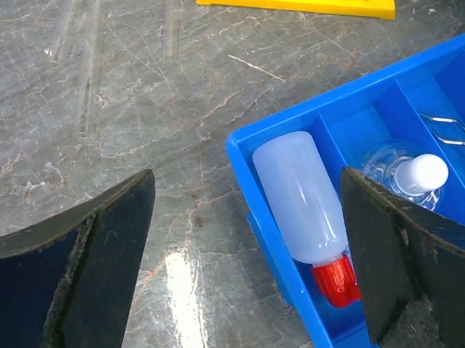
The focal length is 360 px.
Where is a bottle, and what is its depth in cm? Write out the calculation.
Pixel: (304, 203)
Opposite edges: (277, 137), (346, 304)
Size in pixels = √((346 - 277)² + (304 - 137)²) = 181 px
Real size ≈ 14.7 cm
Distance from the camera = focal length · real size / size in pixels = 360 · 14.7 / 181 = 29.2 cm
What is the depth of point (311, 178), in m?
0.308
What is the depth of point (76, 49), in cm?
40.1
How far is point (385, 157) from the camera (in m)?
0.313
